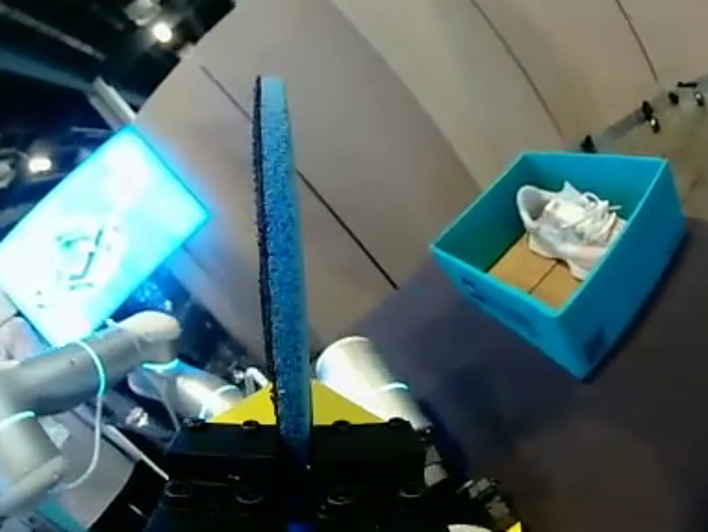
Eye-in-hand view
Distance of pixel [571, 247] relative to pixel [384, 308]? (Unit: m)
Approx. 0.514 m.

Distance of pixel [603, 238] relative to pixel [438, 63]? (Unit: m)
Approx. 1.528 m.

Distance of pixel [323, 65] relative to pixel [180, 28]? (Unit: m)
Approx. 5.024 m.

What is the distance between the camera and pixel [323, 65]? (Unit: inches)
Approx. 64.1 in.

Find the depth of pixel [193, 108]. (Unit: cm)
Approx. 171.5 cm.

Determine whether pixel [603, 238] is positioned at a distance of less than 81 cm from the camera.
Yes.

